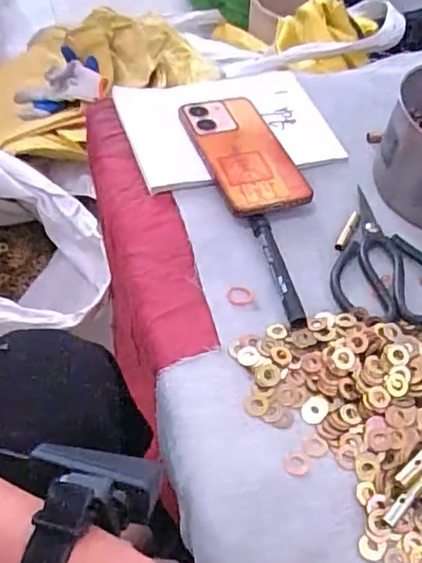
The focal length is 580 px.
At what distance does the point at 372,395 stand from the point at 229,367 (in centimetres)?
10.5

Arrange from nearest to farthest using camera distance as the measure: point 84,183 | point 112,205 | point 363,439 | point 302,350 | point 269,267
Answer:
point 363,439 < point 302,350 < point 269,267 < point 112,205 < point 84,183

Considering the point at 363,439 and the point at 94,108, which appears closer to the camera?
the point at 363,439

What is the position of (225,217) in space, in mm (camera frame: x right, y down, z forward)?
(14, -55, 504)

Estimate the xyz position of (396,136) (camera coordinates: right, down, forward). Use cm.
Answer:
(16.5, -12.9, 50.8)

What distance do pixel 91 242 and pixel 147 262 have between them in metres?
0.291

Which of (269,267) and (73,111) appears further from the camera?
(73,111)

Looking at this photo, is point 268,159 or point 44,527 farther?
point 268,159

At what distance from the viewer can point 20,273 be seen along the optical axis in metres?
0.975

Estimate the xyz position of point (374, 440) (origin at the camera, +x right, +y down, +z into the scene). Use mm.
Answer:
(112, 109, 381)

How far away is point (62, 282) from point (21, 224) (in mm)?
151

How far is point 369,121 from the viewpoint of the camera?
0.638m

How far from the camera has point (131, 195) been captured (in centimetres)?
52.7

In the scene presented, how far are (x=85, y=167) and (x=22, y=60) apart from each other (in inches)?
19.71

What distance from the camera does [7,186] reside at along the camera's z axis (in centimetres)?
76.3

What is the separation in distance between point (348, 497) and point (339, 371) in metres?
0.090

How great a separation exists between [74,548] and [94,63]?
908 millimetres

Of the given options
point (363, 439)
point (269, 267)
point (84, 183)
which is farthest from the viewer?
point (84, 183)

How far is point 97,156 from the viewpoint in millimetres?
541

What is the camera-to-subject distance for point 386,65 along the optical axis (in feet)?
2.192

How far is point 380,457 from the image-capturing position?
375 mm

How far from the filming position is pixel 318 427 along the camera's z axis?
395 millimetres

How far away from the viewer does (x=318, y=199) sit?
0.532 m
